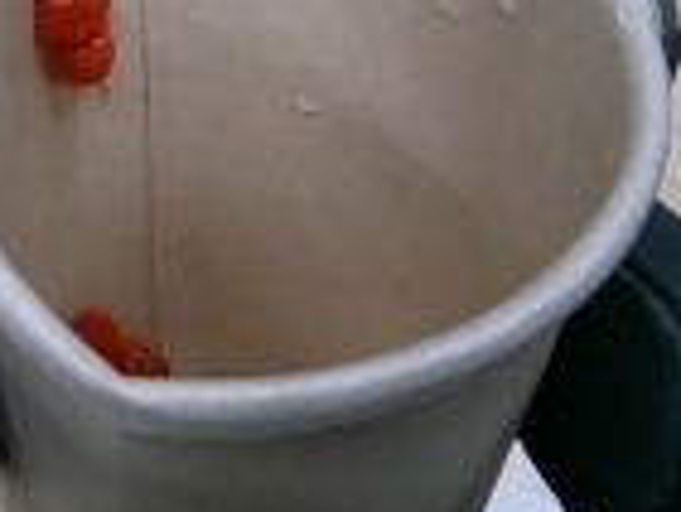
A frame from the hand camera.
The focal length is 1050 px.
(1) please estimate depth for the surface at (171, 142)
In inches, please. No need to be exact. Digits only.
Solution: 5
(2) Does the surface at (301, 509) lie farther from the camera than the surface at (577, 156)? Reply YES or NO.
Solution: NO.
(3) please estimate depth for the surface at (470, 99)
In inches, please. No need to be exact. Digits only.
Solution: 4
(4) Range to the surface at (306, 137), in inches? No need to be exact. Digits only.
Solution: 5
